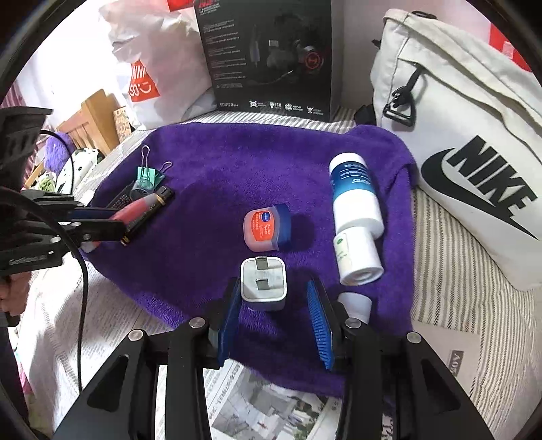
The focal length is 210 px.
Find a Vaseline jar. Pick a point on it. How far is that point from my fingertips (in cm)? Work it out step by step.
Where the fingertips would meet: pixel (277, 287), depth ≈ 12.9 cm
Vaseline jar: pixel (265, 226), depth ≈ 14.7 cm
Forward = object depth - fingertip depth = 14.7 - 12.9 = 1.8 cm
Right of the fingertips ≈ -0.8 cm
Down from the fingertips ≈ -3.9 cm
Distance = √(forward² + right² + down²) = √(1.8² + (-0.8)² + (-3.9)²) = 4.4 cm
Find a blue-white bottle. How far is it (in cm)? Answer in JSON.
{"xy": [354, 193], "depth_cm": 14.0}
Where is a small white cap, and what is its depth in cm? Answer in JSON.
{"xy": [354, 304], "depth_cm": 11.0}
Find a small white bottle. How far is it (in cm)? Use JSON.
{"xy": [355, 257], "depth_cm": 12.0}
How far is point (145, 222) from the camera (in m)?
0.186
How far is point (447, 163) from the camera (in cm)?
13.3
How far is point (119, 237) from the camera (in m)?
0.141
